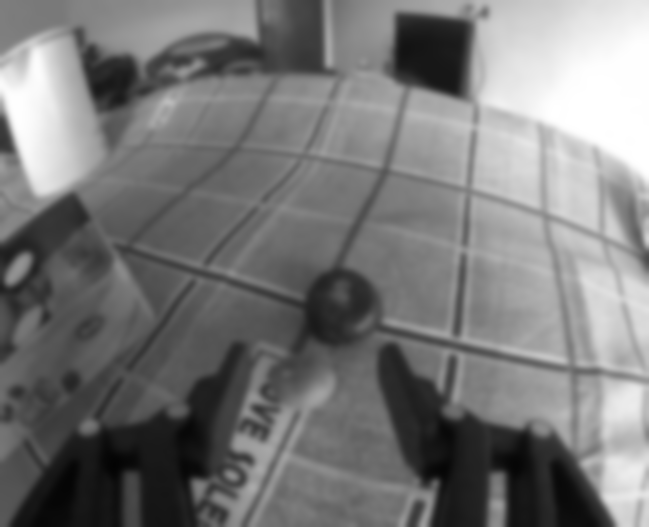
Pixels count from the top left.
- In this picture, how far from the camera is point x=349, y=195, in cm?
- 24.6 centimeters
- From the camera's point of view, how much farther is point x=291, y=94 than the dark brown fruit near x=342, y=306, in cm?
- 17.2 centimeters
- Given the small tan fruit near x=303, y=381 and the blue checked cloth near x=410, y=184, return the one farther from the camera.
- the blue checked cloth
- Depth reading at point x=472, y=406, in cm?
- 12.6 centimeters
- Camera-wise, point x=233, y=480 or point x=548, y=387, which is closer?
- point x=233, y=480
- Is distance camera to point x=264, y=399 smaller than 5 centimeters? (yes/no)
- no
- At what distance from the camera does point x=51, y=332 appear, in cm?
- 10.3 centimeters
